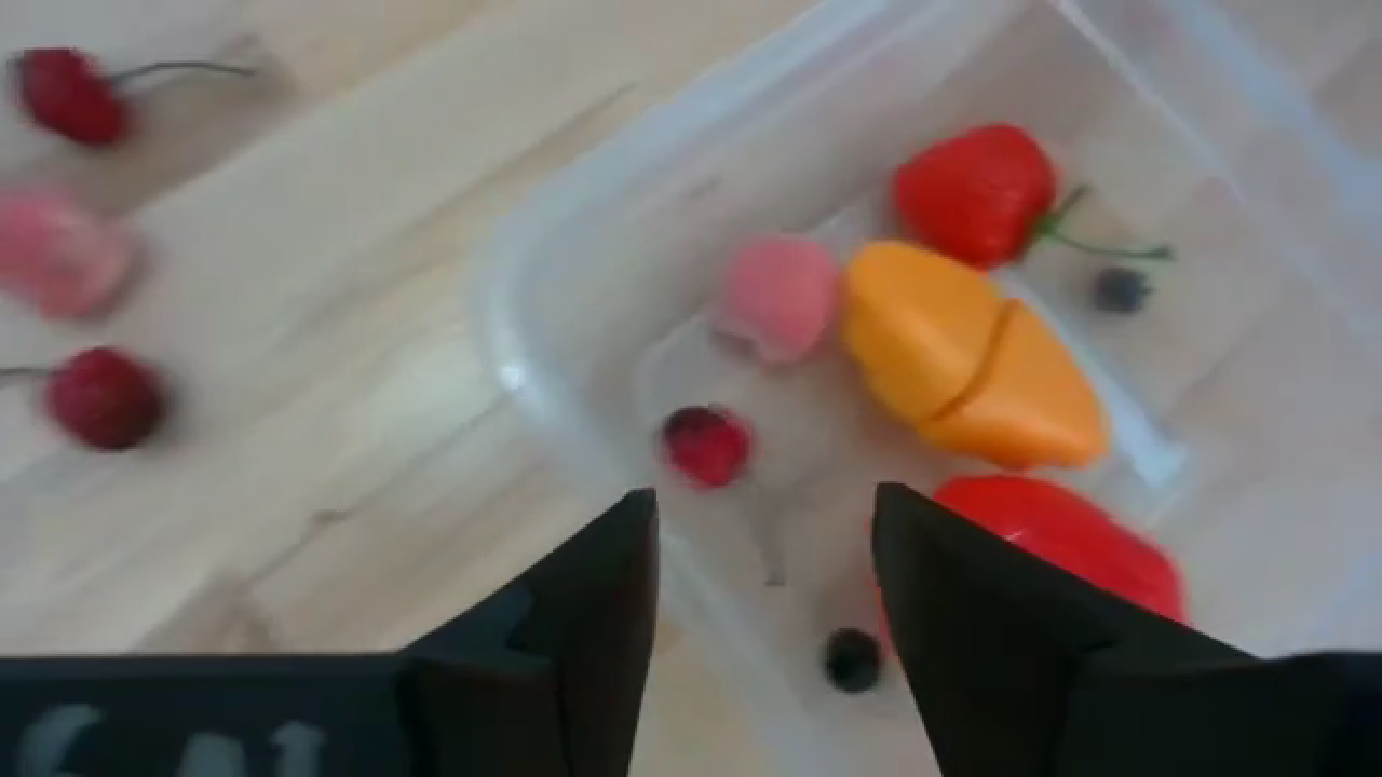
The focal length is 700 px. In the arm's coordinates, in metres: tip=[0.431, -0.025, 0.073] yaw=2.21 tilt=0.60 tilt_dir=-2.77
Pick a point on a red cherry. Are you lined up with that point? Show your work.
Red cherry: pixel (707, 439)
Going straight down, the gripper lands at: (685, 534)
Gap right in the picture ≈ 0.002 m
Gap up in the picture ≈ 0.023 m
Picture right, in the arm's axes = (cos(yaw), sin(yaw)) = (cos(2.21), sin(2.21)) = (-0.597, 0.803)
Picture up, in the arm's axes = (-sin(yaw), cos(yaw)) = (-0.803, -0.597)
Move = gap right × picture right + gap up × picture up = 0.002 × (-0.597, 0.803) + 0.023 × (-0.803, -0.597) = (-0.020, -0.012) m
New position = tip + move = (0.431, -0.025) + (-0.020, -0.012) = (0.411, -0.037) m
Distance to move = √((-0.020)² + (-0.012)²) = 0.023 m
Lined up (within 0.02 m)? 0.023 ≥ 0.02, so no
